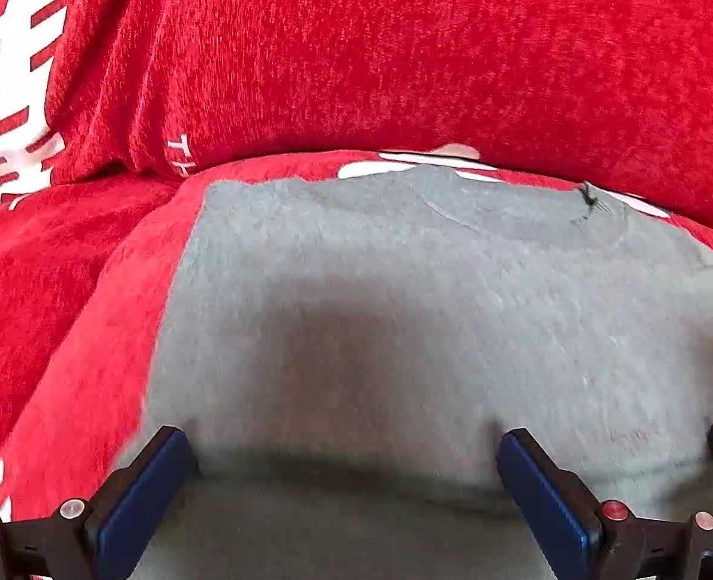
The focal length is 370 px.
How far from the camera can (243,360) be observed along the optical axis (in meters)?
0.14

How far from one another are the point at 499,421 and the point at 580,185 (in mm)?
245

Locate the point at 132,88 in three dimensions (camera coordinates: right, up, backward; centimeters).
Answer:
(-19.6, 18.7, -25.3)

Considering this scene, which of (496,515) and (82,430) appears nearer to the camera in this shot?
(496,515)

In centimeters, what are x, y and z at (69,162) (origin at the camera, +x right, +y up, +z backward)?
(-28.7, 13.8, -27.7)

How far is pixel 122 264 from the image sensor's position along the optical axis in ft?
0.72

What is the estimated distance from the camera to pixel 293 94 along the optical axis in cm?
24.9

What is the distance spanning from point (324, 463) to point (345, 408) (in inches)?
0.86

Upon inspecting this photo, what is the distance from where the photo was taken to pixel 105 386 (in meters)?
0.14

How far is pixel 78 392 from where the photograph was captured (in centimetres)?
14.5

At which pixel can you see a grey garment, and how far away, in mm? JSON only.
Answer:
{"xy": [399, 304], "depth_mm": 161}

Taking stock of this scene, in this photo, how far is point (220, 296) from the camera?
162mm

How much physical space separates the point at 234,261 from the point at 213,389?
73 millimetres

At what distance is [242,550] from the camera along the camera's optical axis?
0.09 m

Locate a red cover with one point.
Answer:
[9,334]

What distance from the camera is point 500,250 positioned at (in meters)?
0.19

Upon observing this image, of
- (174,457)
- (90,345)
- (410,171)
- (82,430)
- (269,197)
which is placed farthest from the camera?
(410,171)

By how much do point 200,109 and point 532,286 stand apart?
0.28m

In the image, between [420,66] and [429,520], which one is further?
[420,66]
